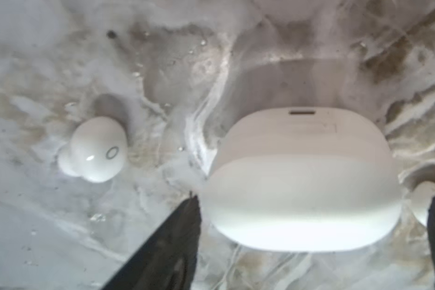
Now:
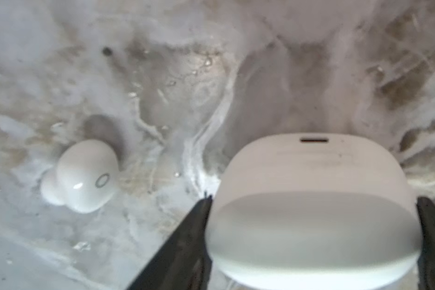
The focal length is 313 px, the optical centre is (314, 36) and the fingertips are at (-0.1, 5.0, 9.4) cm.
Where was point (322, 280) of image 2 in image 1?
[313, 241]
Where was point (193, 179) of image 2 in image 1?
[196, 153]
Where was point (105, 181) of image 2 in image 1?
[114, 153]
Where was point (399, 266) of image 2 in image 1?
[383, 223]
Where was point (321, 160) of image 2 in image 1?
[307, 131]
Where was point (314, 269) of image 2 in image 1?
[304, 229]
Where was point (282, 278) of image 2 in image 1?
[276, 239]
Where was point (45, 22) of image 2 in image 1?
[55, 9]
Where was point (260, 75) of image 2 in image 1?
[251, 53]
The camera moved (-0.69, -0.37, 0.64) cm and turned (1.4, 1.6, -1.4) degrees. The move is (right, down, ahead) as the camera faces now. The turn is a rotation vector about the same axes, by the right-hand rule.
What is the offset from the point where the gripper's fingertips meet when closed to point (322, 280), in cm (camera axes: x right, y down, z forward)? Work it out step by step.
Match in image 1: (313, 241)
Lens distortion: small
With the camera's turn undone = (313, 241) rotated by (-1.4, -1.6, 1.4) degrees = (299, 252)
Disparity in y = 252 - 280 = -28 px
Pixels from centre = 252 - 36 = 216 px
Depth = (focal length × move down - pixels from centre × move ahead) / disparity = (313 × (-0.37) - 216 × 0.64) / (-28) = (-115.81 - 138.24) / (-28) = -254.05 / (-28) = 9.1 cm
Right of the camera ≈ 0.3 cm
Down from the camera ≈ 6.6 cm
Offset = (right, down, depth) - fingertips = (0.3, 6.6, 9.1) - (-0.1, 5.0, 9.4) = (0.4, 1.6, -0.3) cm
Would closing now pinch that exact spot? maybe
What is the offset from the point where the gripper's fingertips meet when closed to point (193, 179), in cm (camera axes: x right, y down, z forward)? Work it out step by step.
Match in image 1: (196, 153)
Lens distortion: small
With the camera's turn undone = (196, 153) rotated by (-1.4, -1.6, 1.4) degrees = (182, 160)
Disparity in y = 160 - 179 = -19 px
Pixels from centre = 160 - 36 = 124 px
Depth = (focal length × move down - pixels from centre × move ahead) / disparity = (313 × (-0.37) - 124 × 0.64) / (-19) = (-115.81 - 79.36) / (-19) = -195.17 / (-19) = 10.3 cm
Right of the camera ≈ -4.0 cm
Down from the camera ≈ 4.4 cm
Offset = (right, down, depth) - fingertips = (-4.0, 4.4, 10.3) - (-0.1, 5.0, 9.4) = (-3.9, -0.6, 0.9) cm
Would closing now pinch that exact spot? maybe
